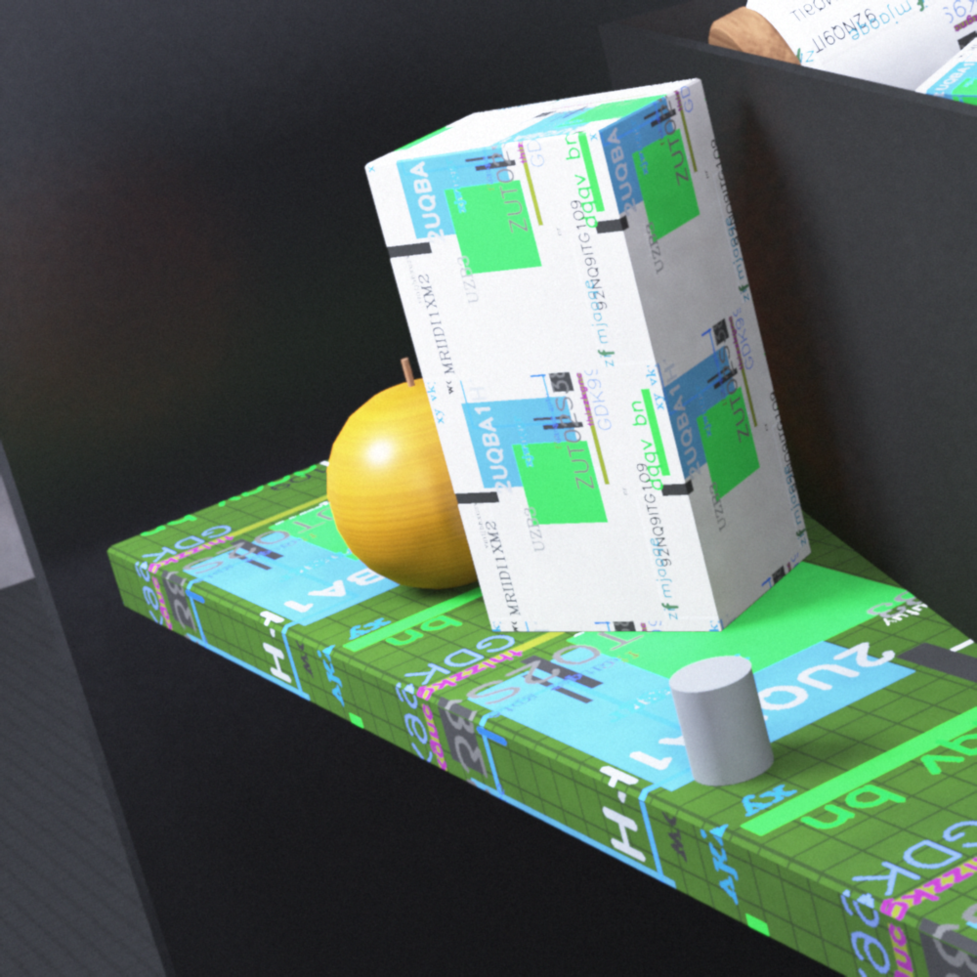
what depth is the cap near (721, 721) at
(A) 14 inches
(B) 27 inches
B
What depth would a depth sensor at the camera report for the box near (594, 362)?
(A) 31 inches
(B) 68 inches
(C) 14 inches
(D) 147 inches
A
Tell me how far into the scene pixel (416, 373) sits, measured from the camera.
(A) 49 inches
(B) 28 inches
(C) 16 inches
A
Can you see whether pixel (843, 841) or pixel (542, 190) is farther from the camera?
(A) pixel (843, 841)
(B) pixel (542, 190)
B
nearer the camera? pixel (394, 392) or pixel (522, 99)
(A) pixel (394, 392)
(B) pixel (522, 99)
A
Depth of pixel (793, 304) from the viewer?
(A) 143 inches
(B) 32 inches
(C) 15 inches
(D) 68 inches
B
